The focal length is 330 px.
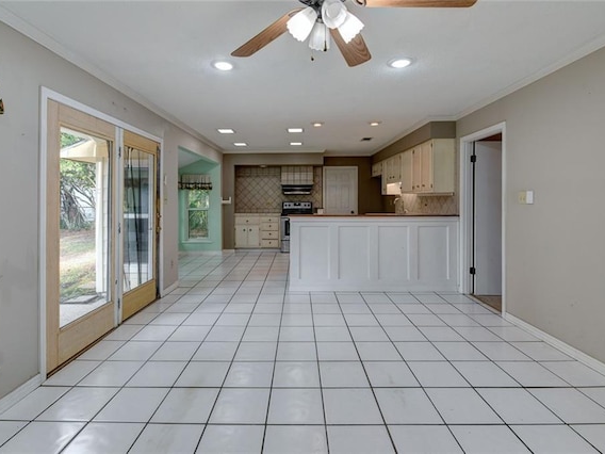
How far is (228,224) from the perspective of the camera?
8129 mm

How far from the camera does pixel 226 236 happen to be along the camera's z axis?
26.7 ft

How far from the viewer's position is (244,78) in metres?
3.13

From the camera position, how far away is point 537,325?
297 cm

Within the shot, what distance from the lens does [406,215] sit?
4.54m

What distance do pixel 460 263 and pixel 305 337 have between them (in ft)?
8.65

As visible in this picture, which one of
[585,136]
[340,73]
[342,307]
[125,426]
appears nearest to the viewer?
[125,426]

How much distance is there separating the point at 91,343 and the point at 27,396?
29.2 inches

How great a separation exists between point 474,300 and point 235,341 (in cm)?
302

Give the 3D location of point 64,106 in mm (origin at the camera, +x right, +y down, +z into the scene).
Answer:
(-1748, -889, 2492)

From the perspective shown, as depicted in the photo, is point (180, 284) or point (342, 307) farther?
point (180, 284)

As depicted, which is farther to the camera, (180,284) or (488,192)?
(180,284)

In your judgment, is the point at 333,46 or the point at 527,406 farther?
the point at 333,46

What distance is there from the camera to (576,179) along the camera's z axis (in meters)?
2.51

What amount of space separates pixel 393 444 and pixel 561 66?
3.03 meters

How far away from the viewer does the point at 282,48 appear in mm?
2529

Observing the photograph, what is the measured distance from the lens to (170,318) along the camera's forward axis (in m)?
3.50

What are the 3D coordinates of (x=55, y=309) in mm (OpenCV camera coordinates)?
(-1760, 590, 2424)

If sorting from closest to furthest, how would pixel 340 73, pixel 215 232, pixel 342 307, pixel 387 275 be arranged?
pixel 340 73 < pixel 342 307 < pixel 387 275 < pixel 215 232

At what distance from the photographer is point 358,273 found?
458 centimetres

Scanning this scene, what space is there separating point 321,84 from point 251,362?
8.59 ft

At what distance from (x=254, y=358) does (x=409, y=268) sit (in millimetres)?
2741

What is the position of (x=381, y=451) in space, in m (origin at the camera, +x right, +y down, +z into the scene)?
(0.38, 1.08, 1.59)
